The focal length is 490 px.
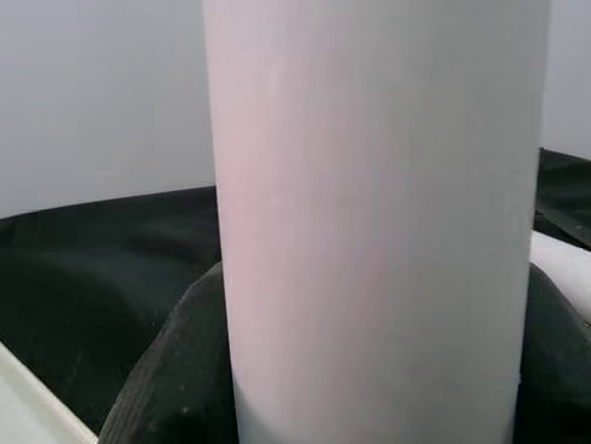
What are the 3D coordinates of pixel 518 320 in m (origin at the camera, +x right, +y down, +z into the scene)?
(0.026, 0.012, 0.057)

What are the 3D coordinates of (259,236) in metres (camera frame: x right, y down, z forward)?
(-0.004, 0.002, 0.055)

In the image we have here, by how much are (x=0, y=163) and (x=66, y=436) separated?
0.337 meters

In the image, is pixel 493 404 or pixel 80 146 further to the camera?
pixel 80 146

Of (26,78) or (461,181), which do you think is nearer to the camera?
(461,181)

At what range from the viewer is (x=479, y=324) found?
0.054 m

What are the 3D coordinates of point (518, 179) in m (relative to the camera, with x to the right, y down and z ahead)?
(0.025, -0.005, 0.053)

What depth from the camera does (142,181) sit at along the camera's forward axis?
0.470m

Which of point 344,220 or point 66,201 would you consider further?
point 66,201

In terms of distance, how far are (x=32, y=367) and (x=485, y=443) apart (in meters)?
0.251

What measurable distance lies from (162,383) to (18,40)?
0.461 m

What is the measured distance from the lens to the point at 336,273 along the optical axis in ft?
0.171

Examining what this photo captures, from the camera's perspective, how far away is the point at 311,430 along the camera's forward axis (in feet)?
0.181

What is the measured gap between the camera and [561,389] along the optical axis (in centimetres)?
5.5

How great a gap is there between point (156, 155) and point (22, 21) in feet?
0.502

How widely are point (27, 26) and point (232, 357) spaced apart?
46.0cm

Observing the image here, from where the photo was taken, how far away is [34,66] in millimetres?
433

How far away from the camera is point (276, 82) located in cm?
5.2

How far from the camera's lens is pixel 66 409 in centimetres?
21.9

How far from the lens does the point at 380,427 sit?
0.177 ft

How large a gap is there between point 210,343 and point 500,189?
4.0 cm
